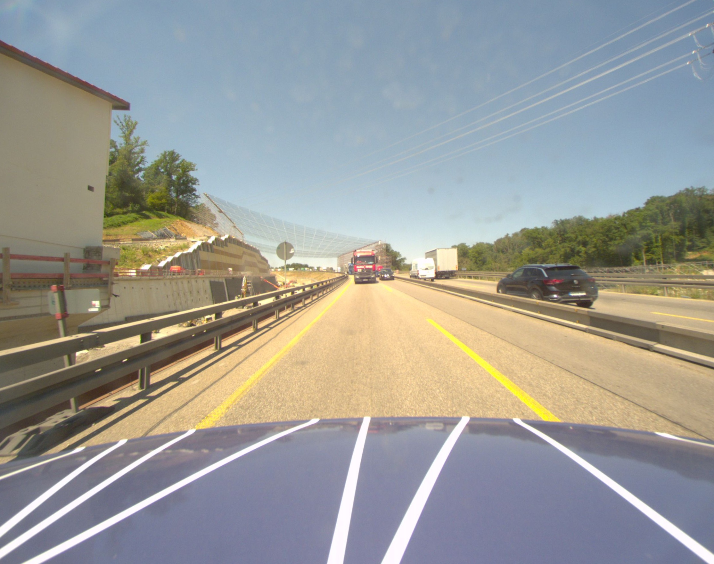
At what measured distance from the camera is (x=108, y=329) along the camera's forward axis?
3822 cm

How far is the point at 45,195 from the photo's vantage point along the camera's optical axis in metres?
9.61

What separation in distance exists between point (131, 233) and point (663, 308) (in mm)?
92150

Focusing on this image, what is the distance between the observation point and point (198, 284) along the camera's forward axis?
6472cm

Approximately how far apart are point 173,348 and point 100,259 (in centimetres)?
954

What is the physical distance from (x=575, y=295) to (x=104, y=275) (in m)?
15.7

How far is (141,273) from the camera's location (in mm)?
45247

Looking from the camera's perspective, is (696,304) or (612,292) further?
(696,304)

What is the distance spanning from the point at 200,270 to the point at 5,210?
66.9m

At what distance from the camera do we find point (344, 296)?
60.3 feet

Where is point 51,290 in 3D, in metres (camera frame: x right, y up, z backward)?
(-9.33, -0.23, -9.34)

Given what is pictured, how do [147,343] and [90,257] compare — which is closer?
[147,343]

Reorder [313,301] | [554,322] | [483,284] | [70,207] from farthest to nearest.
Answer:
[483,284] > [313,301] > [70,207] > [554,322]

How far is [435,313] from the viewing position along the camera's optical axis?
1052 cm

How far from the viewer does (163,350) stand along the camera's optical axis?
416cm

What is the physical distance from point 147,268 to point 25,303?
179 ft

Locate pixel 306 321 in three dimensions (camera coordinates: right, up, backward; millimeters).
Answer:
(-1671, -1321, -10073)

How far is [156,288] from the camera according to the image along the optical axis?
48944 millimetres

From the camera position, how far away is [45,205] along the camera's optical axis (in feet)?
31.6

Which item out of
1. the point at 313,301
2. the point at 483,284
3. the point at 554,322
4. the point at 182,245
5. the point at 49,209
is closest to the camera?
the point at 554,322

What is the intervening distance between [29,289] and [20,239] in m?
1.57

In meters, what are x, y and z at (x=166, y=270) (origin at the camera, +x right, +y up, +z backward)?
(-32.63, 2.05, -51.75)

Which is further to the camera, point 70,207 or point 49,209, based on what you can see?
point 70,207
